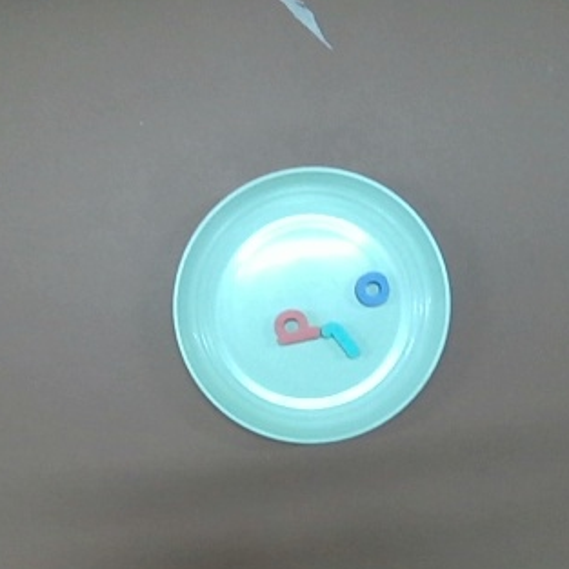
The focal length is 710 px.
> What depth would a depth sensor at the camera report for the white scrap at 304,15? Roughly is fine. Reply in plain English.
It's 52 centimetres away.
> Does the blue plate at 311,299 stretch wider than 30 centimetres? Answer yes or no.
No
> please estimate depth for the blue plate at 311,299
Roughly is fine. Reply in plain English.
53 centimetres from the camera.
